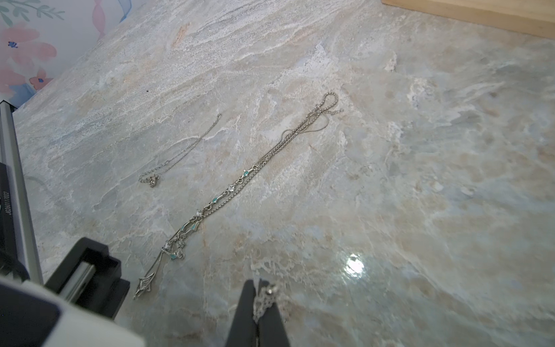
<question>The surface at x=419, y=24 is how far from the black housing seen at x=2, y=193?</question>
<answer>Straight line: 546 mm.</answer>
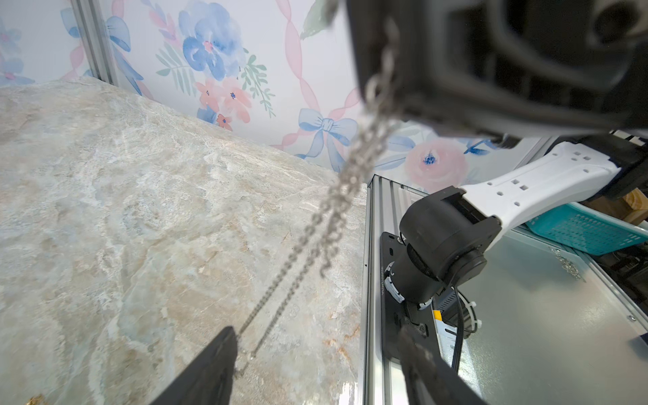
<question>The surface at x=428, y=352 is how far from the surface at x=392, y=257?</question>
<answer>Straight line: 301 mm.</answer>
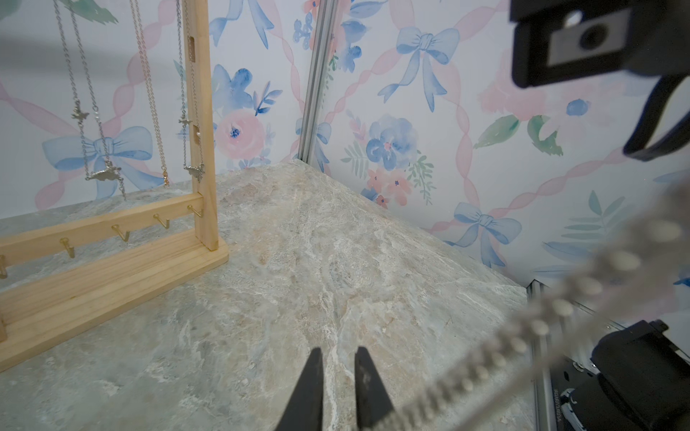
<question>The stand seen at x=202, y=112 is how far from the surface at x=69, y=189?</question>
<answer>Straight line: 324 mm.</answer>
